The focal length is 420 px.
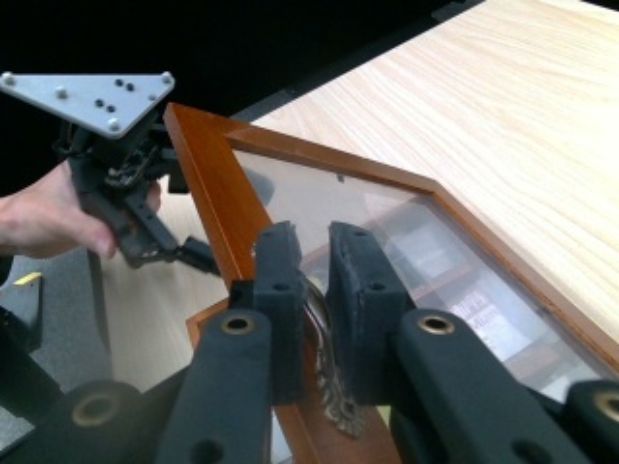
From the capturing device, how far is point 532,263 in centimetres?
31.0

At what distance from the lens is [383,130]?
445mm

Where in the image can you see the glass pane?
(405, 240)

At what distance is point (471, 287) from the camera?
0.264 m

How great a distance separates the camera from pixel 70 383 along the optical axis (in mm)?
1236

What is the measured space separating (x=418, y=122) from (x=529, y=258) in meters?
0.186

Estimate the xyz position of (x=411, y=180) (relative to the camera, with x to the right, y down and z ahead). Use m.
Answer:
(0.073, -0.037, 0.313)

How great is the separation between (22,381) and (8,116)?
41.3 centimetres

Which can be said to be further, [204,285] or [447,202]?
[204,285]

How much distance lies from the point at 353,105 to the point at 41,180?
0.332 metres

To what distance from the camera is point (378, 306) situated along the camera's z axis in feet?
0.261

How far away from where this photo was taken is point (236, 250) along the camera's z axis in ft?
0.441

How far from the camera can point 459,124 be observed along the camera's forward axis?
0.419 metres

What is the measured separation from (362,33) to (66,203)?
2.306 ft

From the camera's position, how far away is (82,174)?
0.263 m

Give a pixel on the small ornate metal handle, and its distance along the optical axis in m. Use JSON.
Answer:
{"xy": [339, 410], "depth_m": 0.093}

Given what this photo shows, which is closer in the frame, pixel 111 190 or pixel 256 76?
pixel 111 190

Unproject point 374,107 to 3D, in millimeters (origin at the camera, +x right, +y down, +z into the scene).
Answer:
(71, -139, 475)

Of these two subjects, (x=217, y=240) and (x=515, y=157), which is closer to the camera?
(x=217, y=240)
